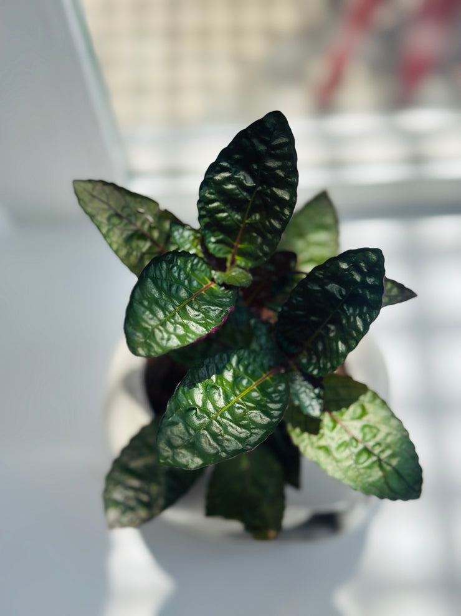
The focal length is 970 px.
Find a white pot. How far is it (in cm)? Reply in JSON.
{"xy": [300, 503], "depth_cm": 44.5}
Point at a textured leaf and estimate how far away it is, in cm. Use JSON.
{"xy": [250, 192], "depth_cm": 35.2}
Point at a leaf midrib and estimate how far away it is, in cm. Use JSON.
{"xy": [250, 203], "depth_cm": 35.6}
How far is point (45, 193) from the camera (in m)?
0.556
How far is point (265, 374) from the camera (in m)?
0.361
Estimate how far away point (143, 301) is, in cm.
34.4
